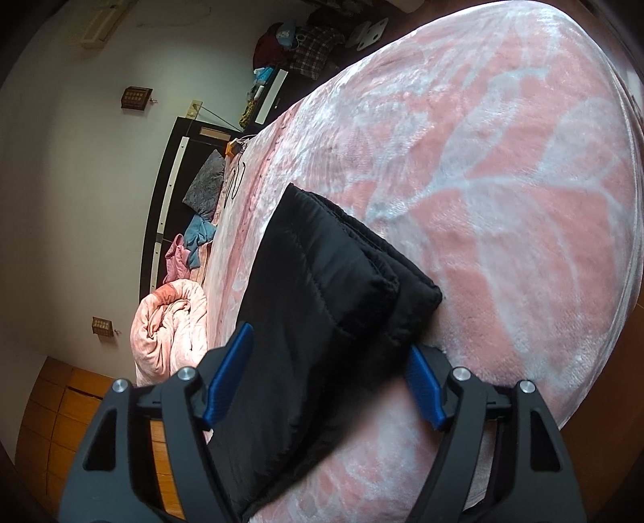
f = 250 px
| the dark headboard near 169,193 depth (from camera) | 165 cm |
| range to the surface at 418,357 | 9 cm |
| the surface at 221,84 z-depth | 150 cm |
